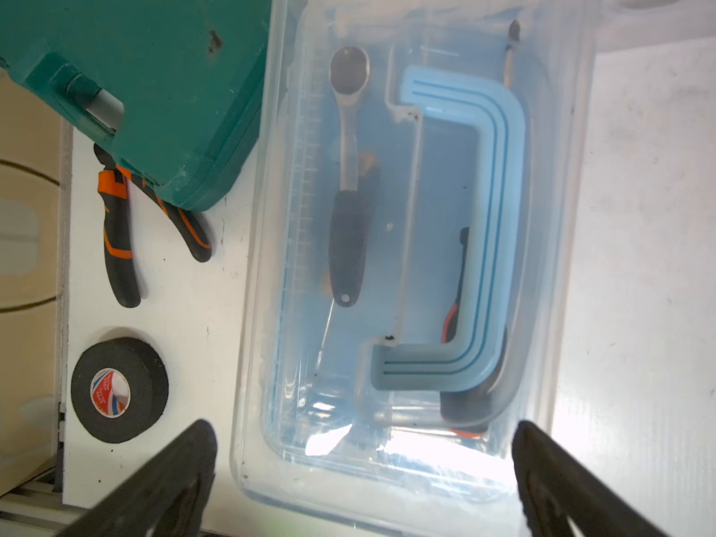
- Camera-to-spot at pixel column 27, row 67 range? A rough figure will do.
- Roughly 25 cm from the viewpoint.
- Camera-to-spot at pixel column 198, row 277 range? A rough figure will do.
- Roughly 29 cm from the viewpoint.
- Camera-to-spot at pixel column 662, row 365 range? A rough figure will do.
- Roughly 22 cm from the viewpoint.
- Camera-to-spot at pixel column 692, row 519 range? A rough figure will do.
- Roughly 22 cm from the viewpoint.
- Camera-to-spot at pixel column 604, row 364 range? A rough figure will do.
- Roughly 23 cm from the viewpoint.
